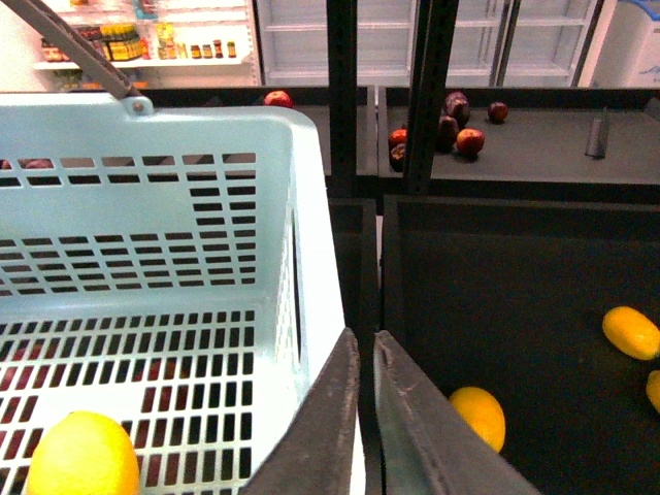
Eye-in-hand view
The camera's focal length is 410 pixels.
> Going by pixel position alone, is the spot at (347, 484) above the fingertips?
no
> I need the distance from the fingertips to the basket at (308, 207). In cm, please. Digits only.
14.3
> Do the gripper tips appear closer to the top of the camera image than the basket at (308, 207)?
no
